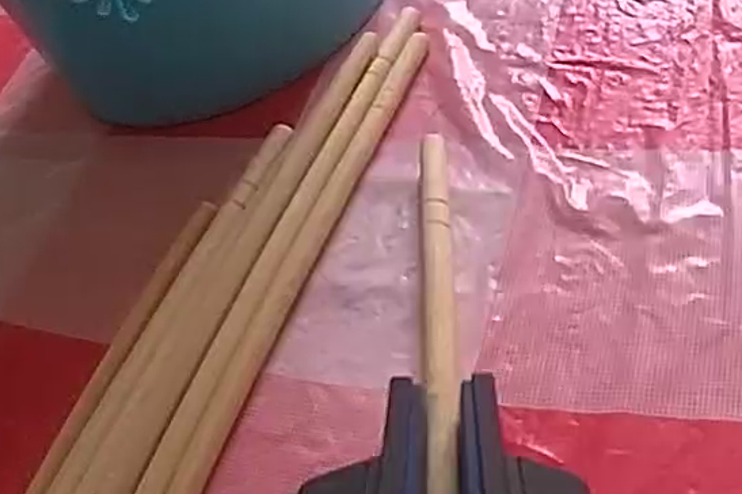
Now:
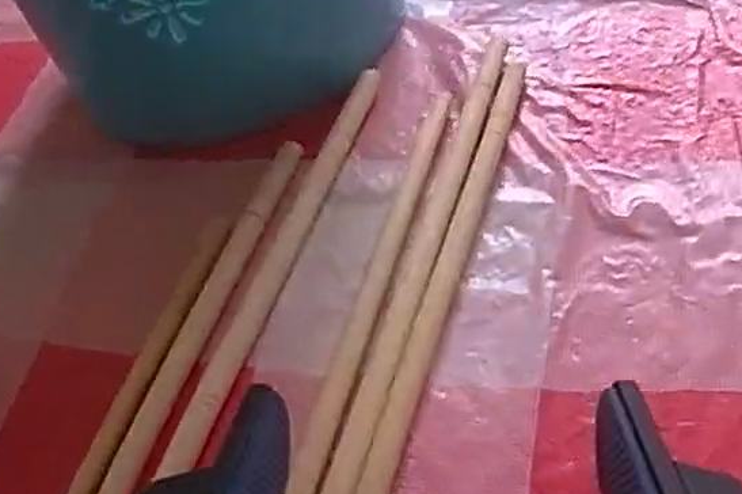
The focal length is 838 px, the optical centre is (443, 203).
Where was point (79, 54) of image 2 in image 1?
[47, 30]
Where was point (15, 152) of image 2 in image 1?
[2, 126]
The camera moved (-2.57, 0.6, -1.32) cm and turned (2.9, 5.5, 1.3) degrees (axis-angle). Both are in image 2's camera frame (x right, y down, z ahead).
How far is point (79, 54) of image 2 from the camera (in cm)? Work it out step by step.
Same point in image 1: (47, 30)
Lens distortion: too large to triangulate
Estimated depth ≈ 18.5 cm
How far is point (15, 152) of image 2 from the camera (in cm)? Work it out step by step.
Same point in image 1: (2, 126)
Lens distortion: too large to triangulate
Estimated depth ≈ 21.8 cm
